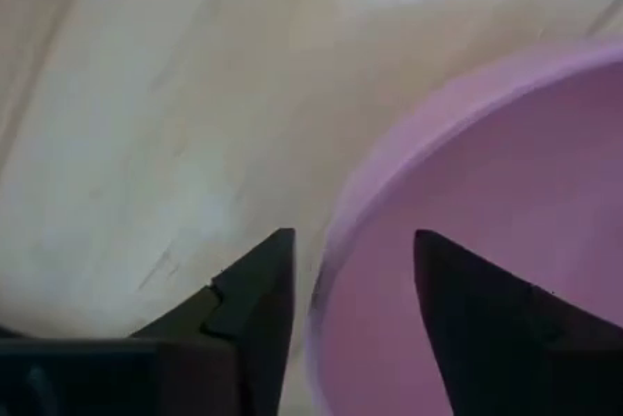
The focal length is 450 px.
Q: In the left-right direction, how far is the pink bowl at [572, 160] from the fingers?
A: 70 millimetres right
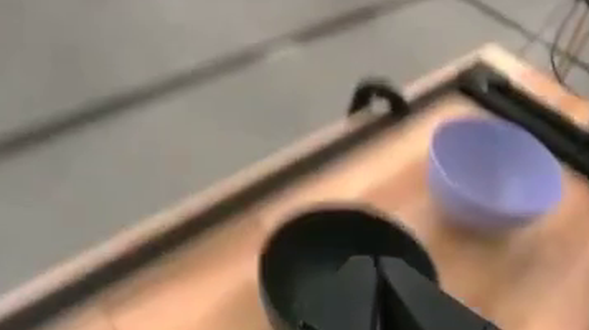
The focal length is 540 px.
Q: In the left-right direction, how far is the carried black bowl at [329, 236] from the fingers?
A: 10 millimetres left
